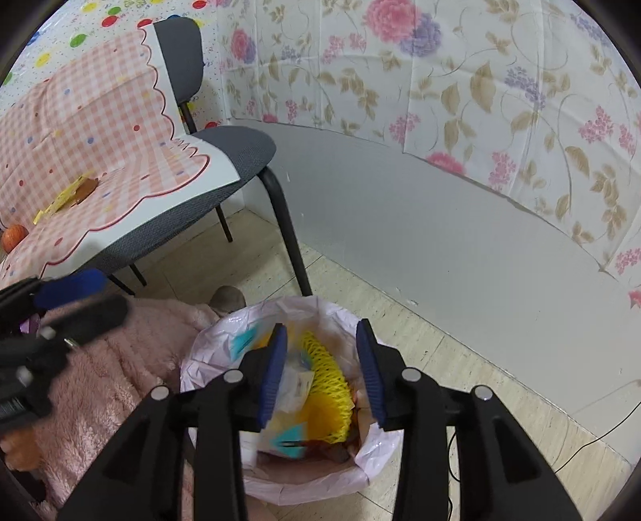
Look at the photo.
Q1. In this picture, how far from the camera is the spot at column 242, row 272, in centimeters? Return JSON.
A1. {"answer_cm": 78.1}

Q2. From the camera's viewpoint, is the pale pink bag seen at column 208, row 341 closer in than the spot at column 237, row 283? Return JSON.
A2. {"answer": true}

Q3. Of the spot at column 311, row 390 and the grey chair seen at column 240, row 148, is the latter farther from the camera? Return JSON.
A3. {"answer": false}

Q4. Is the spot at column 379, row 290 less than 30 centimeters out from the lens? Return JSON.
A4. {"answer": false}

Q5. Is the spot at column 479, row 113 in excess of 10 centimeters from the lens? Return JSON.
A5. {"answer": true}

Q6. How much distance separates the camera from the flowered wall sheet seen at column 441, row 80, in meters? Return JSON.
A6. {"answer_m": 0.273}

